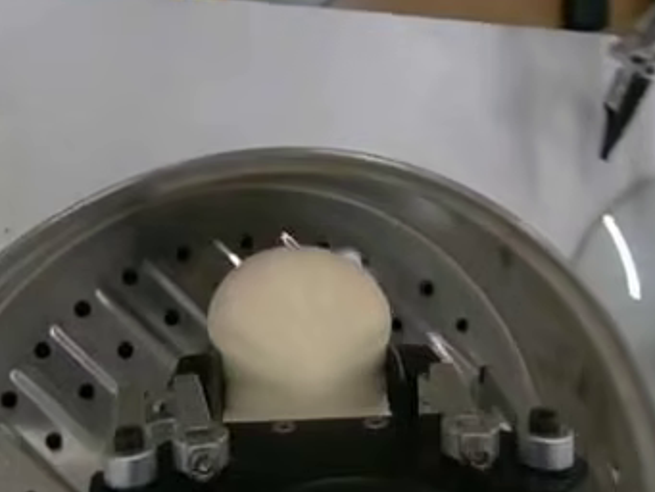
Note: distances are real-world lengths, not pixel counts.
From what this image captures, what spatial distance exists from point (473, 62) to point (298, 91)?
0.454 ft

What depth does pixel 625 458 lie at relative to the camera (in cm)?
26.6

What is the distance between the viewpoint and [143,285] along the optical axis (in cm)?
26.2

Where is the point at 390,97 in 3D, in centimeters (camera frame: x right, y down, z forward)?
(4.5, -10.8, 46.0)

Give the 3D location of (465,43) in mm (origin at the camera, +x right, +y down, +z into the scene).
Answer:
(103, -152, 479)

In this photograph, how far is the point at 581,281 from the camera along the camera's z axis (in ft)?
0.77

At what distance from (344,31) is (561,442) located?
35.9 centimetres

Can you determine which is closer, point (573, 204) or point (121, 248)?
point (121, 248)

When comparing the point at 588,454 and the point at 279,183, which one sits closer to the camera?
the point at 279,183

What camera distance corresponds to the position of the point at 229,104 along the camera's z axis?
427mm

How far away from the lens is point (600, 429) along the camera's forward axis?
0.28 meters

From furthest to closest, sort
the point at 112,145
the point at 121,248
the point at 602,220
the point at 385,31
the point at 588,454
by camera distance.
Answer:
the point at 602,220 → the point at 385,31 → the point at 112,145 → the point at 588,454 → the point at 121,248

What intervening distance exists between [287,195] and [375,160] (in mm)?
62

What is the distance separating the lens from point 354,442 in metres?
0.16

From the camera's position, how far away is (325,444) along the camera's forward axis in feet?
0.52

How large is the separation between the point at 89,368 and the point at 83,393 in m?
0.01

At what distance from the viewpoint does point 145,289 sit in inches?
10.33
